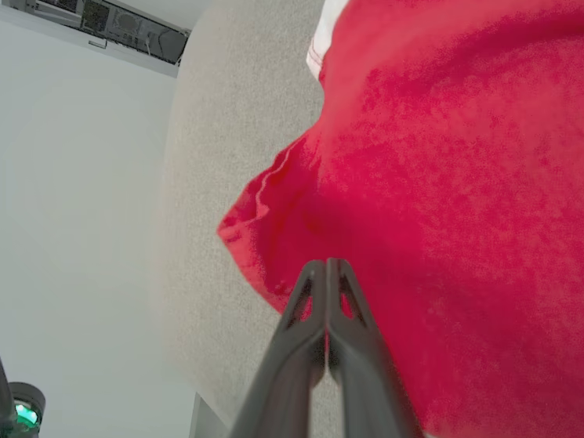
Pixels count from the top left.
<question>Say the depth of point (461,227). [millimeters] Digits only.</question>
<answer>116</answer>
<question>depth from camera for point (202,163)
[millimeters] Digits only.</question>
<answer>397</answer>
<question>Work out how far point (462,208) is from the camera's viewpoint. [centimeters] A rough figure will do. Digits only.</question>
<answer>12</answer>
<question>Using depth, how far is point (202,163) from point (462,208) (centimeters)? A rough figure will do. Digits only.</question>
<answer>32</answer>
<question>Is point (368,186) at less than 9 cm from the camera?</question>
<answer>No</answer>
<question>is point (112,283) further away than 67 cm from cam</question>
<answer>Yes</answer>
